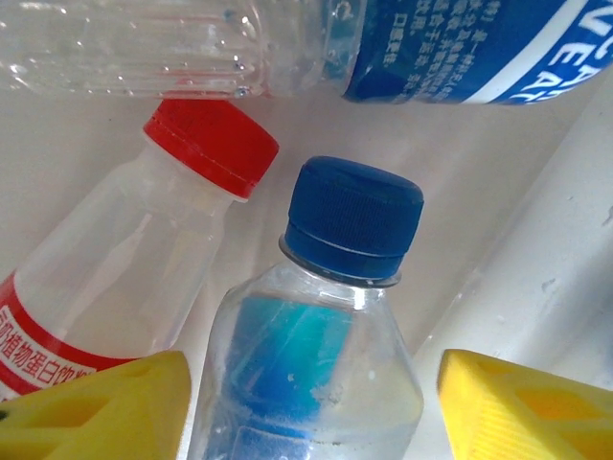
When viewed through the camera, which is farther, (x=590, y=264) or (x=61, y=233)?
(x=590, y=264)

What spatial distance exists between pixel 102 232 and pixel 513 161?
4.72 inches

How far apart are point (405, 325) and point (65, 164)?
12.2 cm

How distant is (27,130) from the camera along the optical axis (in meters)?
0.105

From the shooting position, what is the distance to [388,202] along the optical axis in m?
0.083

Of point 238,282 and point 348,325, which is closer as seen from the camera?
point 348,325

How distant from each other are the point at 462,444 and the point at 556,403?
2.1cm

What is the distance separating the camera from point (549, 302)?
13.9cm

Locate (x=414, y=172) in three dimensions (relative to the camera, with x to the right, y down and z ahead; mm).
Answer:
(34, -18, 118)

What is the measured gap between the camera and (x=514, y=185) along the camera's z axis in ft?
0.402

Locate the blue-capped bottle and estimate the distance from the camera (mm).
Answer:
(316,364), 91 mm

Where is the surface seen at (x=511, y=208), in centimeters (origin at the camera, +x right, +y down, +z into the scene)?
(6.8, -0.7, 12.5)

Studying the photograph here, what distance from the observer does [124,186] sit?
8.9 centimetres

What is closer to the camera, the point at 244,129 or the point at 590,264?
the point at 244,129

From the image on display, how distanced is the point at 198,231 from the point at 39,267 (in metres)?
0.036

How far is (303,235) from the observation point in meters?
0.086

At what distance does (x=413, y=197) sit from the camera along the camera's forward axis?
0.290ft

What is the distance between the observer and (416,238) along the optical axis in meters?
0.126
